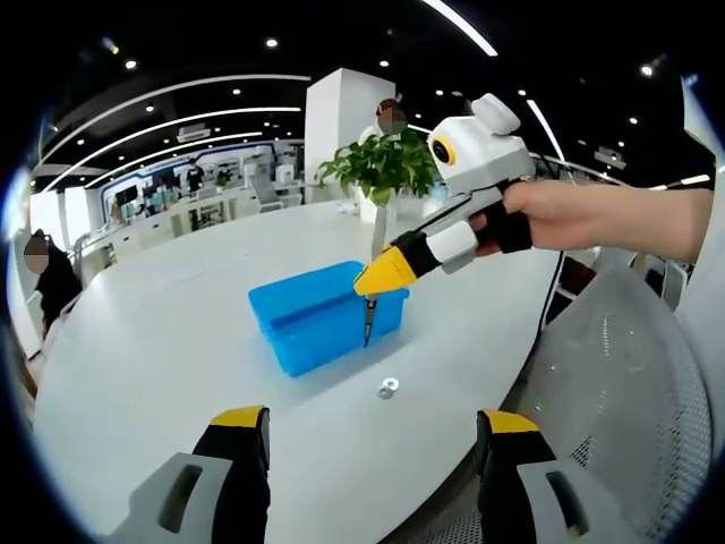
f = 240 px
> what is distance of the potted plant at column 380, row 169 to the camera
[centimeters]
~62.2 centimeters
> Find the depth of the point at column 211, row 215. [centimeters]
~321.5 centimeters
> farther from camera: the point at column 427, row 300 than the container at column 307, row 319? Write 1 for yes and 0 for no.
1
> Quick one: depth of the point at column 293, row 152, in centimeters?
~430.9 centimeters
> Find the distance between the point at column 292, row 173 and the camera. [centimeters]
~286.0 centimeters
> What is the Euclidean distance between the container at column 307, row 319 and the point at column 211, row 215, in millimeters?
~4215 millimeters
